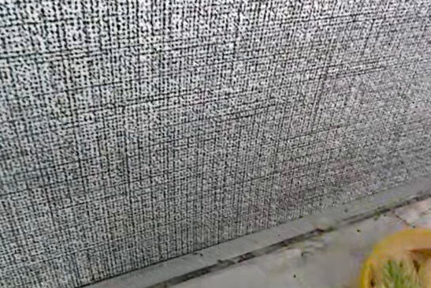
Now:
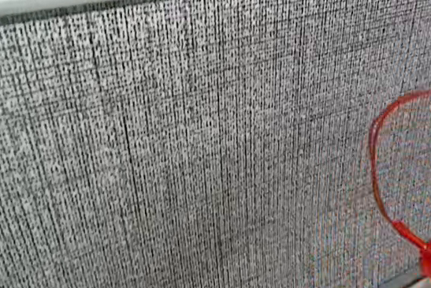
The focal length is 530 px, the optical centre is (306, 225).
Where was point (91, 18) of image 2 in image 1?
out of view
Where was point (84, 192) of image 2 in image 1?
out of view
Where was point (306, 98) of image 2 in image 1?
out of view
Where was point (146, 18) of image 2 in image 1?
out of view
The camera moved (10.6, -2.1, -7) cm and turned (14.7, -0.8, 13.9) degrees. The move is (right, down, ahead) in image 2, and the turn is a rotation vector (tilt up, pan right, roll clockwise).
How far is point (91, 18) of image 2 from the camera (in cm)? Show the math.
In image 1: out of view, so can't triangulate
Depth by eye ≈ 39.4 cm
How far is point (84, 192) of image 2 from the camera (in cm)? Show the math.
In image 1: out of view, so can't triangulate
Depth by eye ≈ 46.2 cm
